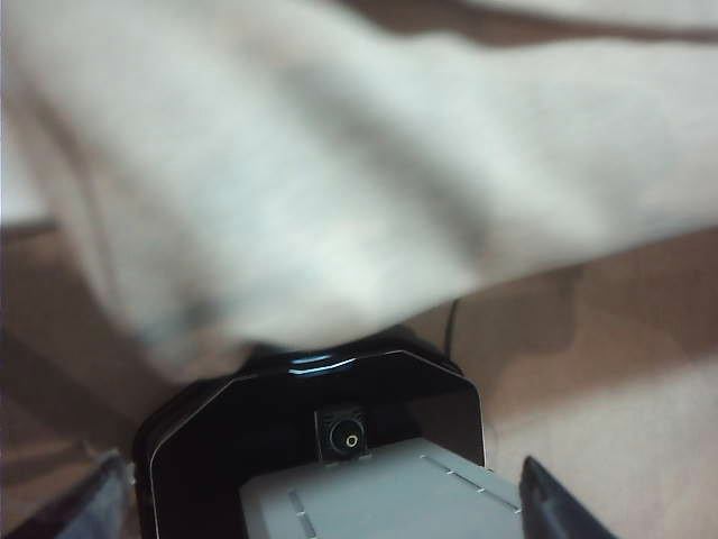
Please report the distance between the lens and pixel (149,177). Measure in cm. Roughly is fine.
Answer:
9 centimetres
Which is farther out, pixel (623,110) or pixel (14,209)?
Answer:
pixel (623,110)
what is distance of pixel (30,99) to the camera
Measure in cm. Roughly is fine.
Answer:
9 centimetres
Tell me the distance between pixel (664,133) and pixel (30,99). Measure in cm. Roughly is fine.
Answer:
14 centimetres
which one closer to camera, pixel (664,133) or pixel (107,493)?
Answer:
pixel (107,493)
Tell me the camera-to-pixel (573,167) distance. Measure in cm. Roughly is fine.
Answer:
13 centimetres
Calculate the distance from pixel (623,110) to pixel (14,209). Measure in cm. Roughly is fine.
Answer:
14 centimetres
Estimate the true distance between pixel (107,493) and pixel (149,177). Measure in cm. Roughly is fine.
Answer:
5 centimetres
